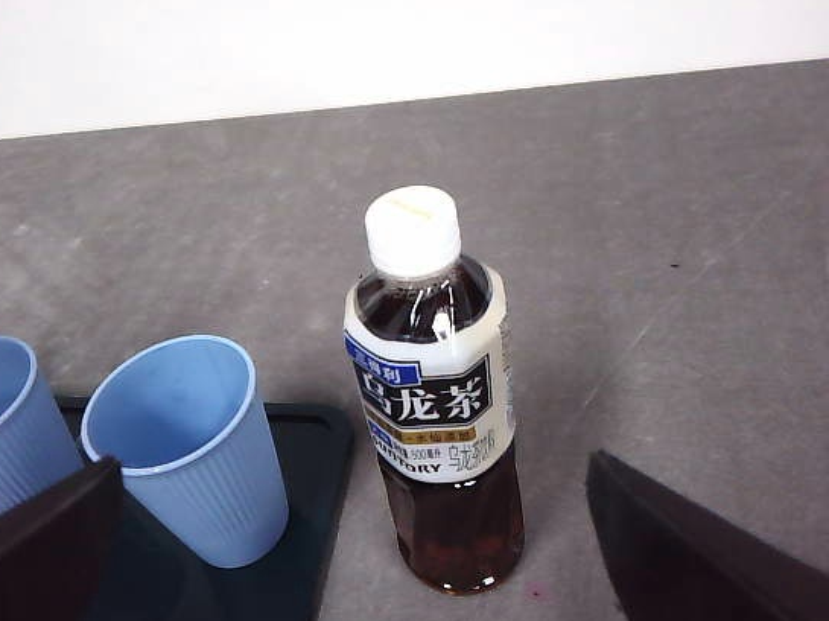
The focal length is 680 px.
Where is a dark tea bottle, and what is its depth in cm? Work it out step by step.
Pixel: (441, 404)
Edges: (360, 395), (510, 384)
Apparent size = √((510 − 360)² + (395 − 384)²) = 150 px
Actual size ≈ 5.5 cm
Depth = focal length × actual size ÷ apparent size = 680 × 5.5 ÷ 150 = 24.9 cm
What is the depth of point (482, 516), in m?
0.291
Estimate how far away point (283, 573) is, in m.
0.352
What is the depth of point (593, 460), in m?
0.121
